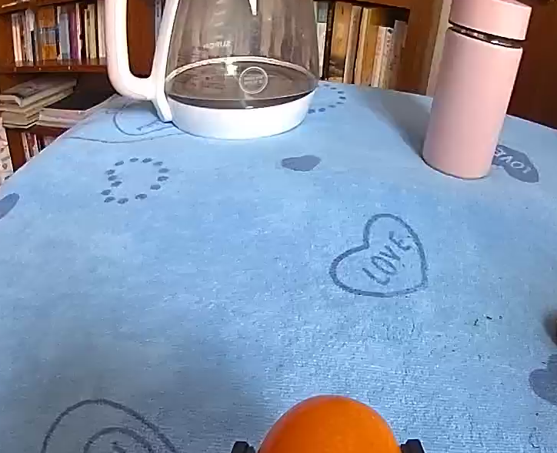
Okay, point (345, 289) versus point (20, 392): which one's closer to the camera? point (20, 392)
Which sits further from the lens, point (108, 431) or point (172, 1)? point (172, 1)
Along the viewing direction, how far away is point (385, 148)? Answer in centimeters. A rough figure will do. Leave out the unit. 42
Depth estimate for point (228, 100), please. Answer in centimeters. A rough figure will do. Leave out the unit. 40
Estimate depth: point (88, 407). Answer in centimeters. A rough figure will do. Leave out the unit. 19
